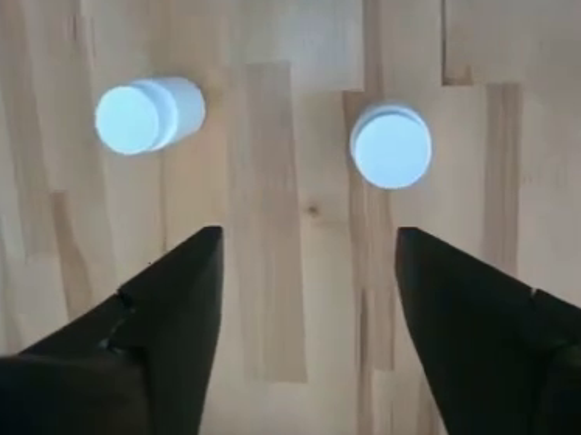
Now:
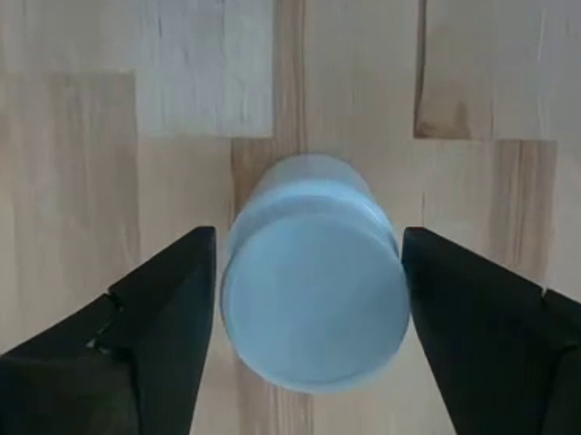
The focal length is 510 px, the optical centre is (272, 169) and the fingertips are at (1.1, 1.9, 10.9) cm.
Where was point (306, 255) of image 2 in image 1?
[392, 133]
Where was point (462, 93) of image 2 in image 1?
[468, 60]
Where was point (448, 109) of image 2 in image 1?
[460, 69]
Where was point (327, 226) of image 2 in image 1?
[397, 119]
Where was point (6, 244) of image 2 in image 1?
[223, 158]
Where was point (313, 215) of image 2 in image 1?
[391, 115]
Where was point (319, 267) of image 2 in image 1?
[397, 138]
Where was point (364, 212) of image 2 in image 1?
[415, 116]
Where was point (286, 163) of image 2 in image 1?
[373, 104]
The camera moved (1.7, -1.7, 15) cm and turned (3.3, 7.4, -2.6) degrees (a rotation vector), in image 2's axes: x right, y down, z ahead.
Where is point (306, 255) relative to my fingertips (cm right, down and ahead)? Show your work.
Same point in image 1: (392, 133)
Lens distortion: small
Corrected for the turn = (392, 133) rotated by (-3.3, -7.4, 2.6) degrees = (325, 167)
Parallax in y = 167 − 255 = -88 px
Pixels from centre = 167 − 169 = -2 px
Depth = (focal length × move down − pixels from centre × move ahead) / parallax = (510 × (-1.7) − (-2) × 15) / (-88) = (-867 − (-30)) / (-88) = -837 / (-88) = 9.5 cm
Right of the camera = (x − centre x) × depth / focal length = (306 − 272) × 9.5 / 510 = 0.6 cm
Down from the camera = (y − centre y) × depth / focal length = (255 − 169) × 9.5 / 510 = 1.6 cm
Offset = (right, down, depth) − fingertips = (0.6, 1.6, 9.5) − (1.1, 1.9, 10.9) = (-0.5, -0.3, -1.4) cm
Between the fingers? yes
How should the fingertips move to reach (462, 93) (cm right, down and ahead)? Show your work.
Same point in image 1: (468, 60)
Lens distortion: small
Corrected for the turn = (468, 60) rotated by (-3.3, -7.4, 2.6) degrees = (398, 101)
Parallax in x = 398 − 462 = -64 px
Pixels from centre = 398 − 272 = 126 px
Depth = (focal length × move right − pixels from centre × move ahead) / parallax = (510 × 1.7 − 126 × 15) / (-64) = (867 − 1890) / (-64) = -1023 / (-64) = 16.0 cm
Right of the camera = (x − centre x) × depth / focal length = (462 − 272) × 16.0 / 510 = 6.0 cm
Down from the camera = (y − centre y) × depth / focal length = (93 − 169) × 16.0 / 510 = -2.4 cm
Offset = (right, down, depth) − fingertips = (6.0, -2.4, 16.0) − (1.1, 1.9, 10.9) = (4.9, -4.3, 5.1) cm
Between the fingers? no
